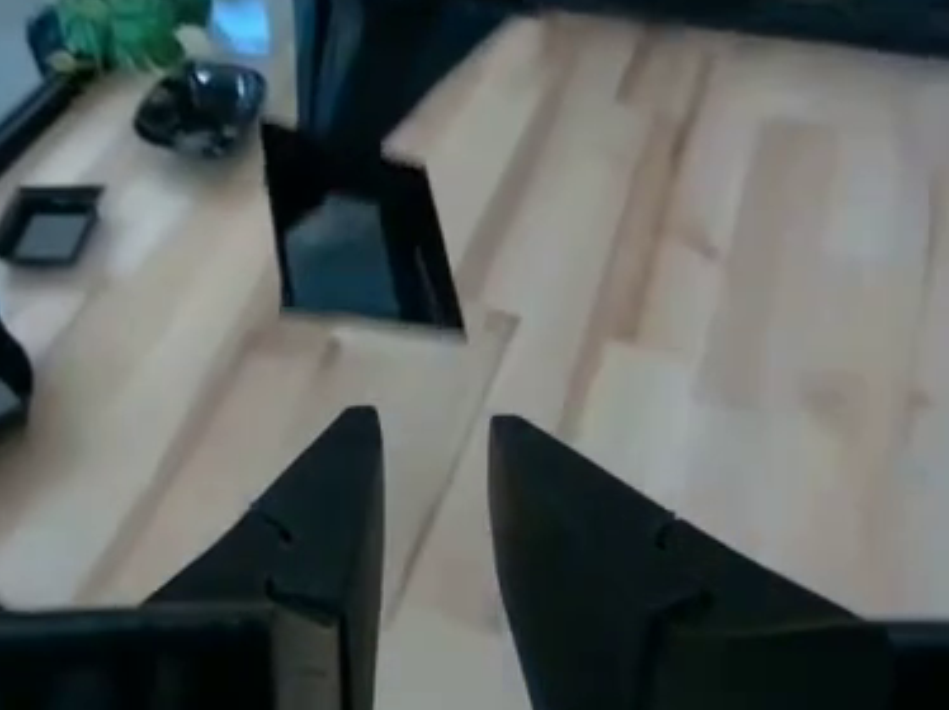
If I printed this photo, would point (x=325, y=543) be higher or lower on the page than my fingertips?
lower

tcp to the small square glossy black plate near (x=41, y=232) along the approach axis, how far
38.6 centimeters

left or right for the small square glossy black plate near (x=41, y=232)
left

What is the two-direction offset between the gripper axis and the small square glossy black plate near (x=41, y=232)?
21.0 centimeters to the left, 7.3 centimeters down

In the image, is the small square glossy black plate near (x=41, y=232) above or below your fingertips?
above

